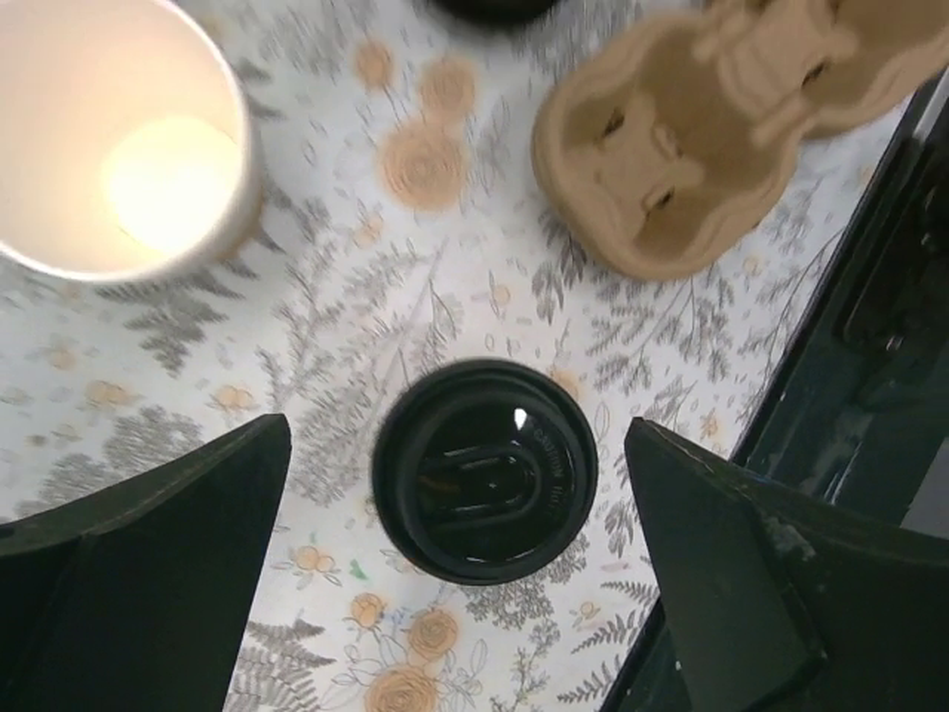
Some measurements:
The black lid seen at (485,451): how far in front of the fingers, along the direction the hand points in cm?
2.7

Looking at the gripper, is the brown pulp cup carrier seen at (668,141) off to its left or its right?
right

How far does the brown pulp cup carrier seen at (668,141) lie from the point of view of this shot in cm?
29.3

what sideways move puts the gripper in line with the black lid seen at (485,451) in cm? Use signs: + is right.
+0.9

